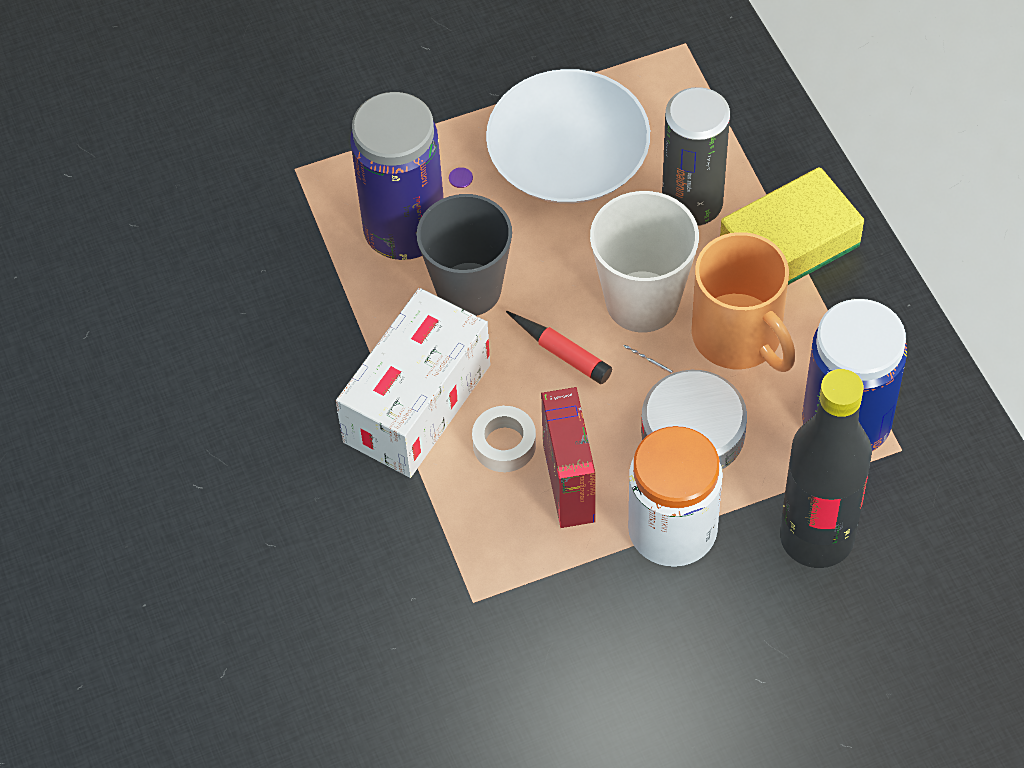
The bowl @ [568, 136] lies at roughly seven feet from the camera.
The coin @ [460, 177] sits seven feet from the camera.
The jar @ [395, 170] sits seven feet from the camera.
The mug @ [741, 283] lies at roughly seven feet from the camera.
